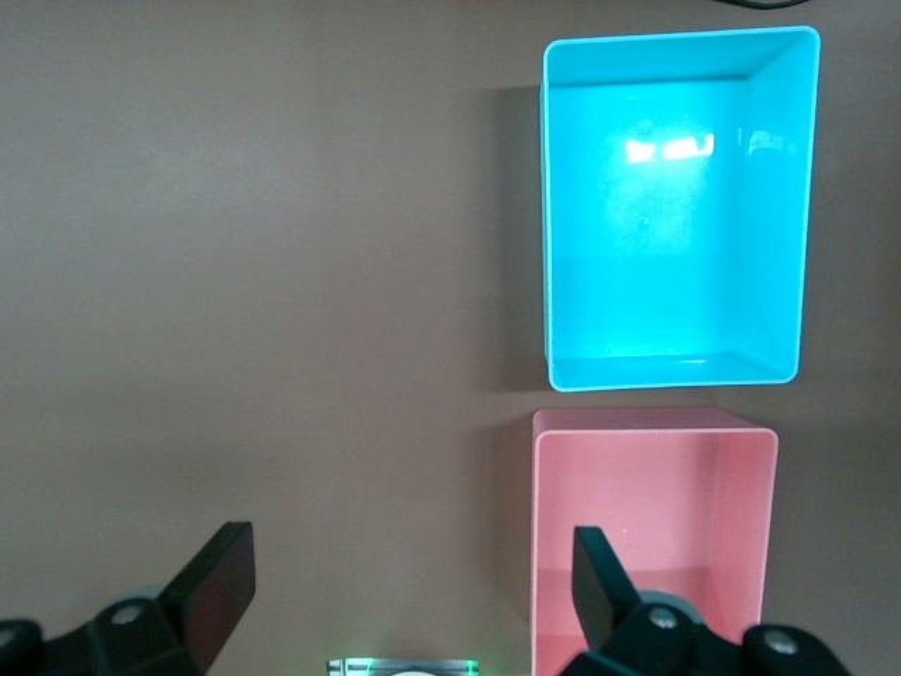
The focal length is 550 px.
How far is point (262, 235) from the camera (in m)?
0.609
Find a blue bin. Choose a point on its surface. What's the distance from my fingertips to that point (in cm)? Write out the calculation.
Where the fingertips would meet: pixel (418, 538), depth ≈ 16.4 cm
Blue bin: pixel (662, 211), depth ≈ 59.7 cm
Ahead = object depth - fingertip depth = 59.7 - 16.4 = 43.3 cm
Right of the fingertips ≈ 24.0 cm
Down from the fingertips ≈ -20.1 cm
Total distance = √(ahead² + right² + down²) = √(43.3² + 24.0² + (-20.1)²) = 53.4 cm
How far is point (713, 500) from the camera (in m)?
0.649
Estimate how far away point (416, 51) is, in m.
0.570
